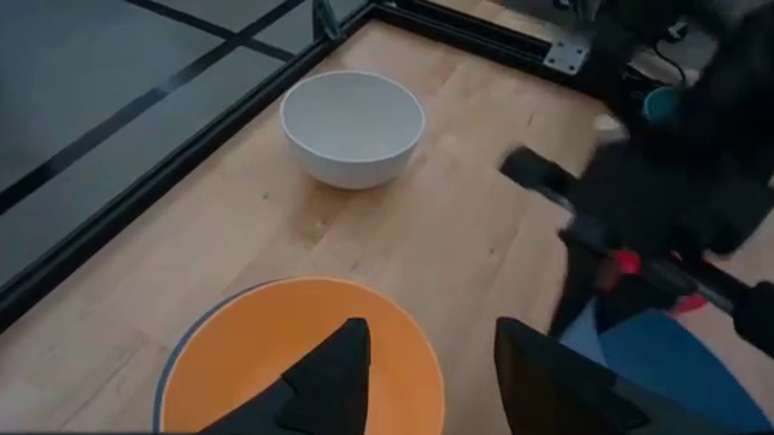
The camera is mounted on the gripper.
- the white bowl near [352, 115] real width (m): 0.14
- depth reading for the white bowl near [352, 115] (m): 0.53
